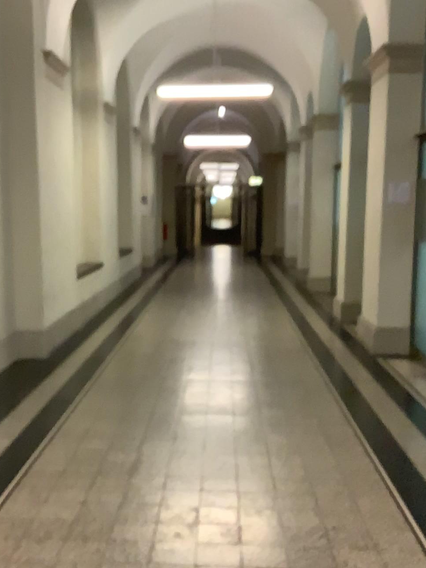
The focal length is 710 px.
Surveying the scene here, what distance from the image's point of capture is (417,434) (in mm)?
4716

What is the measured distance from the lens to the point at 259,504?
3.63 metres

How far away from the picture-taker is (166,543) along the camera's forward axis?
3.18 meters

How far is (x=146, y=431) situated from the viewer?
4688 mm

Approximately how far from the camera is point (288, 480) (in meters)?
3.94

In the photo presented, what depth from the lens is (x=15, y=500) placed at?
3.58 metres

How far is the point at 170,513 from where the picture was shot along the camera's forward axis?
3.48 m

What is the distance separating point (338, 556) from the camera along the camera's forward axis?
10.2 ft
